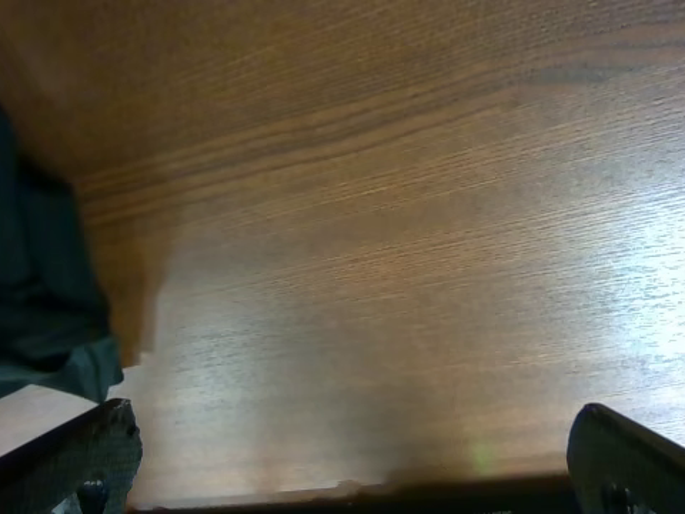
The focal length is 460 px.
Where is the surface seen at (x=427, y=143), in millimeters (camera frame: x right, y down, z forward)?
(50, -66, 270)

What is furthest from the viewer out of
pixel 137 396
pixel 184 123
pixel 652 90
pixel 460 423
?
pixel 137 396

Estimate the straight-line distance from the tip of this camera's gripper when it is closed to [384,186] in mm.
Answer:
208

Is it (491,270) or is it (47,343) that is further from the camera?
(47,343)

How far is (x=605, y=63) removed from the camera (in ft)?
0.769

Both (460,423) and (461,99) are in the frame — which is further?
(460,423)

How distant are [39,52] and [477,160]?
0.901ft

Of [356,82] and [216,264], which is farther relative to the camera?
[216,264]

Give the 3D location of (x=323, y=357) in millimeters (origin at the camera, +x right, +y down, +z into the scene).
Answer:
(-15, 78, 359)

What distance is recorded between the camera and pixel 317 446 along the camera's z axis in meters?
0.408

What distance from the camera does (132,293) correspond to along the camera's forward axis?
36.3 cm

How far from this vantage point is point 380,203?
0.292 metres

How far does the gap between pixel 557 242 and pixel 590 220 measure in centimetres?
2.2

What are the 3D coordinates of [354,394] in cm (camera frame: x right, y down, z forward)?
(1.0, 11.0, 37.1)

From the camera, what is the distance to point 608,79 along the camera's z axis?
237mm

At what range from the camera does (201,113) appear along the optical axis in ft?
0.936

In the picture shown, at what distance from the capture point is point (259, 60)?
265 mm

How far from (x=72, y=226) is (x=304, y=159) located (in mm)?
172

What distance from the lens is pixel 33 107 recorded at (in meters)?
0.304

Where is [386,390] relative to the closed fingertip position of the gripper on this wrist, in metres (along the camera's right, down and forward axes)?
(0.032, 0.070, 0.269)

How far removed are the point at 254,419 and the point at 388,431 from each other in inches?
4.61

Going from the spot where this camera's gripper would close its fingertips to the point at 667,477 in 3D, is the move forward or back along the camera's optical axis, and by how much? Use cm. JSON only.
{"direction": "back", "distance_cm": 2.9}

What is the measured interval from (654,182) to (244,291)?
10.71 inches

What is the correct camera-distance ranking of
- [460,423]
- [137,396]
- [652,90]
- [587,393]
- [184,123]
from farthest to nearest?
[137,396] > [460,423] > [587,393] > [184,123] > [652,90]

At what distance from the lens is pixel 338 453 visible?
1.337 ft

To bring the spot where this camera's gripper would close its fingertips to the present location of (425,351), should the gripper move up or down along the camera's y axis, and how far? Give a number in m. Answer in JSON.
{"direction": "down", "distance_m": 0.035}

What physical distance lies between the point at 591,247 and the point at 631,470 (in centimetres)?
23.7
